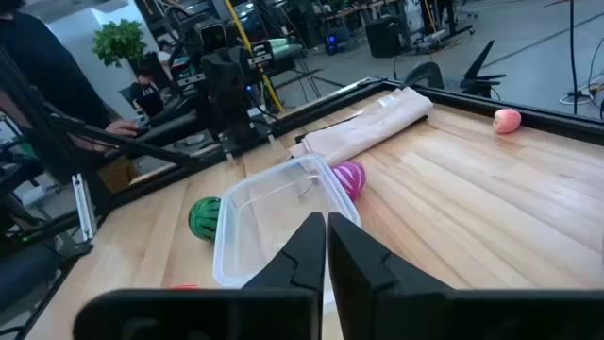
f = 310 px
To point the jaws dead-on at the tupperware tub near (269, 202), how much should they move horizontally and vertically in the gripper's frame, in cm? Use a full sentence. The sideways and vertical offset from the gripper's axis to the tupperware tub near (269, 202) is 4.9 cm to the left and 10.9 cm down.
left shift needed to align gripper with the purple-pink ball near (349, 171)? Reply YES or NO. NO.
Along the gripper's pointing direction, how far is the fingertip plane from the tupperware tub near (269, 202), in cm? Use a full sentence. The along-axis distance from the fingertips to the tupperware tub near (269, 202) works out to 24.1 cm.
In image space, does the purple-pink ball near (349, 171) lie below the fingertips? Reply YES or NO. NO.
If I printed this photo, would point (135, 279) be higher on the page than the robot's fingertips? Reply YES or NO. NO.
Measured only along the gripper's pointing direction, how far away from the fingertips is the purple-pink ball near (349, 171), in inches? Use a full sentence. Along the tool axis, the purple-pink ball near (349, 171) sits beyond the tool tip by 10.6 in.
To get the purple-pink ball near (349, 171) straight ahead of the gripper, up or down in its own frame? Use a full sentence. In the gripper frame, pointing straight at the purple-pink ball near (349, 171) requires the gripper to move down.
